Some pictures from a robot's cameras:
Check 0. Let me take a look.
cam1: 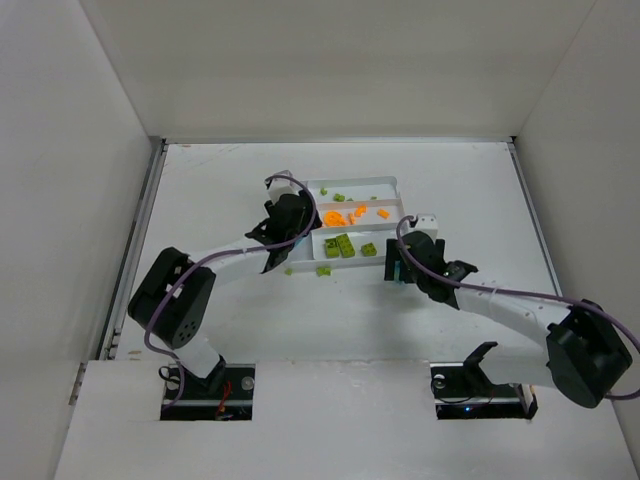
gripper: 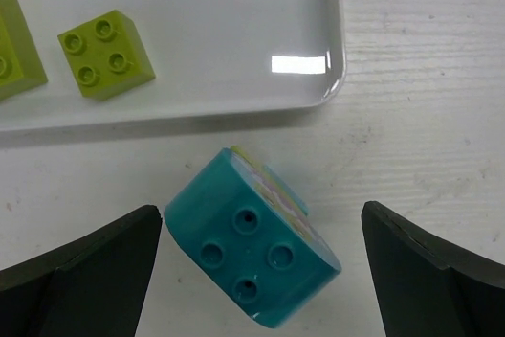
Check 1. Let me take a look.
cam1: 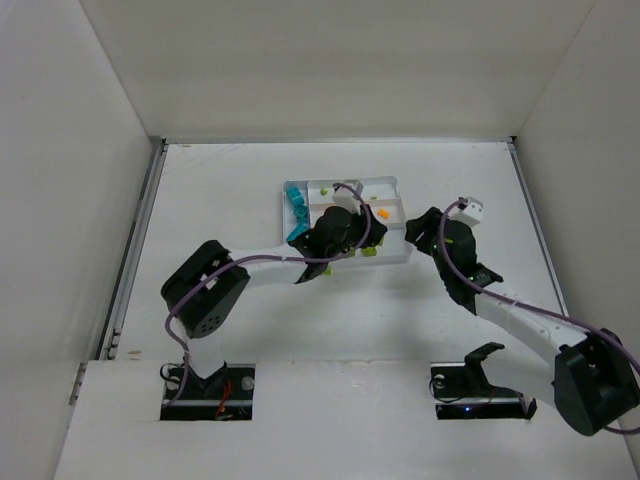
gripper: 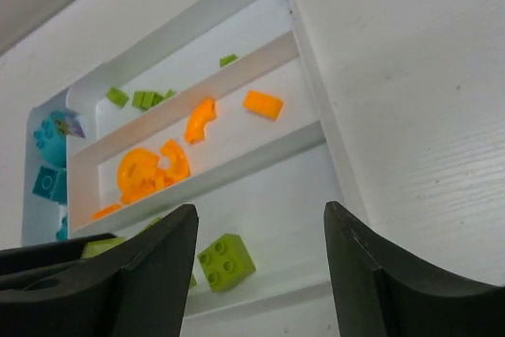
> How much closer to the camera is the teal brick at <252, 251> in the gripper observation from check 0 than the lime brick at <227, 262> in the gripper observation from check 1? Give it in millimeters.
155 mm.
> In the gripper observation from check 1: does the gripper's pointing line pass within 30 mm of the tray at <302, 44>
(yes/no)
No.
